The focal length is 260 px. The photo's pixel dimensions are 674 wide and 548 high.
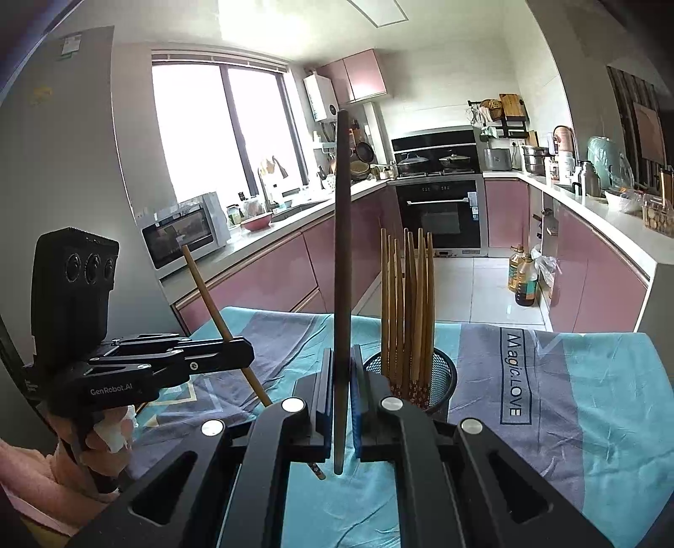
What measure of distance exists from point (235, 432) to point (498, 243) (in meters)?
2.438

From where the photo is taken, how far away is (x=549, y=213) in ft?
3.592

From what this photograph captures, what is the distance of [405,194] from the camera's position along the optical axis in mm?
2170

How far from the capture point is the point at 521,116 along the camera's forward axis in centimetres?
158.8

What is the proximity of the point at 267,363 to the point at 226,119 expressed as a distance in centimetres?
184.8

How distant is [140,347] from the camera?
14.2cm

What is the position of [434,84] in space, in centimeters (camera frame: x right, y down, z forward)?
(96.9, -211.6, 186.9)

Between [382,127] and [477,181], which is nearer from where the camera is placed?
[477,181]

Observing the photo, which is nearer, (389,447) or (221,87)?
(389,447)

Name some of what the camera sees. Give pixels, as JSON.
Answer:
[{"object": "mesh holder", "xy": [438, 371]}]

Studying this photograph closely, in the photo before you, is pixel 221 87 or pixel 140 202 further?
pixel 221 87

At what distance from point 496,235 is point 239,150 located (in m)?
2.208

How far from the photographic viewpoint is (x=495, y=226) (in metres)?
1.906

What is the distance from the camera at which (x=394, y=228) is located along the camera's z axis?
7.763 ft

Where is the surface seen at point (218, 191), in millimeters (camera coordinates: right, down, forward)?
(-796, -665, 1487)

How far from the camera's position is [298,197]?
1904mm

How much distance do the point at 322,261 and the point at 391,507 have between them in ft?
4.152

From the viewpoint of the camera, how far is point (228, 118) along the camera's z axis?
4.748 ft
